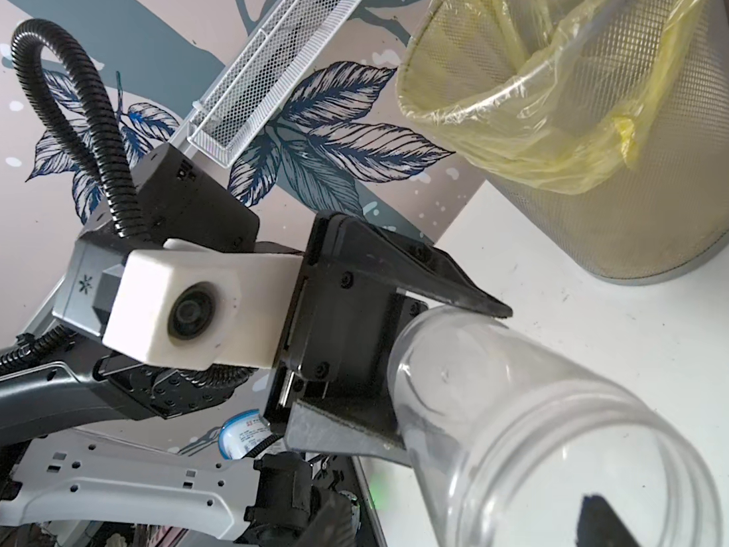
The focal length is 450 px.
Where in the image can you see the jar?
(519,424)

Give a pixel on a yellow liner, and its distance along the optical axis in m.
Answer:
(589, 79), 0.248 m

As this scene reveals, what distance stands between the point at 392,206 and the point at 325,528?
715 millimetres

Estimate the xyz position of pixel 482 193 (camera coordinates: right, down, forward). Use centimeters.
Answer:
(19.8, -12.4, 71.2)

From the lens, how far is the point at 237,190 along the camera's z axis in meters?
0.720

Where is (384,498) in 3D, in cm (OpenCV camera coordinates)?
(3.1, 26.3, 57.5)

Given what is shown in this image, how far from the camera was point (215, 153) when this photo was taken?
0.600 meters

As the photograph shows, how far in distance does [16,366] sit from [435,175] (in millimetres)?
593

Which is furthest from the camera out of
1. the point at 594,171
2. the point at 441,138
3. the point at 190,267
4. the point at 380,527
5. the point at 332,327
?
the point at 380,527

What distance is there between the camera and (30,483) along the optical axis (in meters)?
0.439

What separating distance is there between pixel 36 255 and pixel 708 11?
78.8 centimetres

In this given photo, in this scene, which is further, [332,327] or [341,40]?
[341,40]

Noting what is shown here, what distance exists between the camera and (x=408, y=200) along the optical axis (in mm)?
787

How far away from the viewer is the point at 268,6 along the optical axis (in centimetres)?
62.5

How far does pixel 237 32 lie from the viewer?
0.631 meters

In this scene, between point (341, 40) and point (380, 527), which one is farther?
point (341, 40)

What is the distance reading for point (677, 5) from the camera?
224 millimetres

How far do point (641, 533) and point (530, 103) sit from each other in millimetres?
231

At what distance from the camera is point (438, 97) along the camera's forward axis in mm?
425
